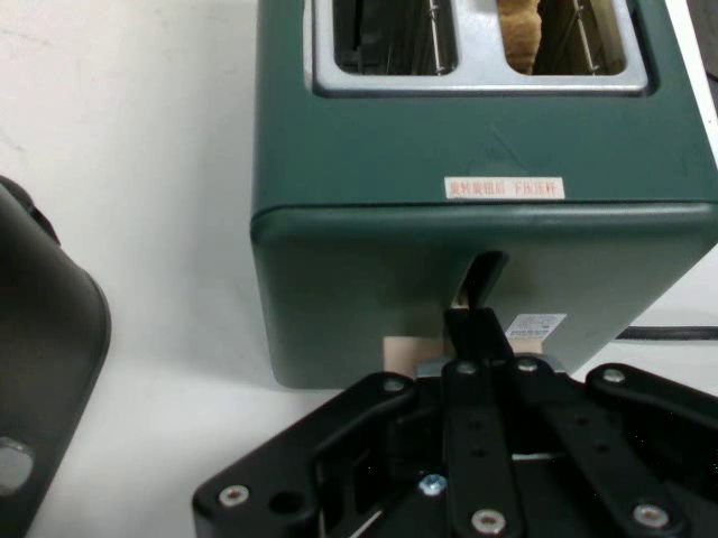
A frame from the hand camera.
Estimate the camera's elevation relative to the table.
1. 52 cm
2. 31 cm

2.

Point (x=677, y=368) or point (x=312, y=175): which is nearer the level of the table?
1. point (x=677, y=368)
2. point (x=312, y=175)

1.

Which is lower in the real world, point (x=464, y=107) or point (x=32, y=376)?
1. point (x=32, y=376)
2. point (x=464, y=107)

1.

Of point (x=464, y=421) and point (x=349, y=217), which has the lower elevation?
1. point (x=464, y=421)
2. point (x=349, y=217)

2.

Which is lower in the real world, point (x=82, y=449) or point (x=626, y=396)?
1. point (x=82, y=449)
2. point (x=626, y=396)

1.

